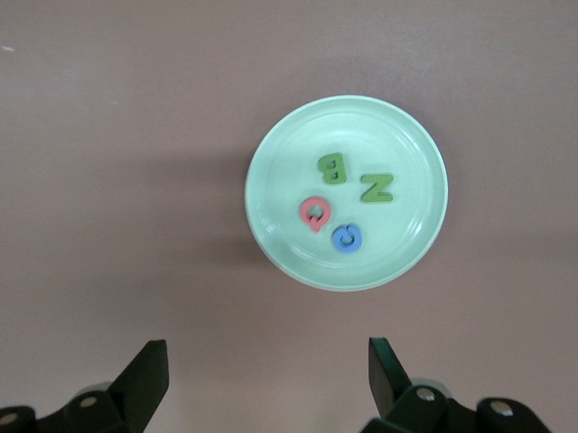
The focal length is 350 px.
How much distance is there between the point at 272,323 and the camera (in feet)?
1.37

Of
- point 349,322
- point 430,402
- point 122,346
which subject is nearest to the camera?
point 430,402

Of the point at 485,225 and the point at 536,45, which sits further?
the point at 485,225

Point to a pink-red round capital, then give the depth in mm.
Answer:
[314, 214], 368 mm

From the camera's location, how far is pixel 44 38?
0.35 meters

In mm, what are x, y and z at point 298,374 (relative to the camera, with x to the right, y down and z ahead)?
(9, 196, 435)

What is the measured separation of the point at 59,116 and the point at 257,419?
0.44 m

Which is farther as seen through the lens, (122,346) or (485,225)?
(122,346)

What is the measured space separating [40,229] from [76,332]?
14.2 cm

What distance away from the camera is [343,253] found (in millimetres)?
377

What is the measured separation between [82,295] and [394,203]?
1.276 ft

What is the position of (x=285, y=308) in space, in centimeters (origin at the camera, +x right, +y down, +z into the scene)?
(-0.6, 10.5, 40.9)

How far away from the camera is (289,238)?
14.89 inches

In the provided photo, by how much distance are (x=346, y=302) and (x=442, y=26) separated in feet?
0.96

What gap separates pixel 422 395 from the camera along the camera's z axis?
0.334 ft

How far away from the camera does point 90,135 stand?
37.1 centimetres

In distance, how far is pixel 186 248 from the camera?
0.40 meters

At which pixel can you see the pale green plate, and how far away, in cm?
(396, 135), 33.6 cm

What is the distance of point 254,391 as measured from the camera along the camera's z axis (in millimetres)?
449
